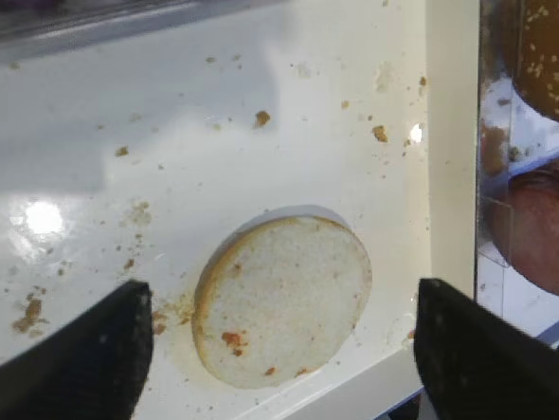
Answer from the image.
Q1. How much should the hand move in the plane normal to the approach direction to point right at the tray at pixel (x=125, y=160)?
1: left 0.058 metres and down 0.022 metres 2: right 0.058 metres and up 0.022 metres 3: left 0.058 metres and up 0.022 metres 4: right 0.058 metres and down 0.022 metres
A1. 3

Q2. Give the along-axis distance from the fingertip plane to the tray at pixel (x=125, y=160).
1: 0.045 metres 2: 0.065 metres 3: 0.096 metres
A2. 2

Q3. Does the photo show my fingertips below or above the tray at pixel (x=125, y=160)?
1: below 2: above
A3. 1

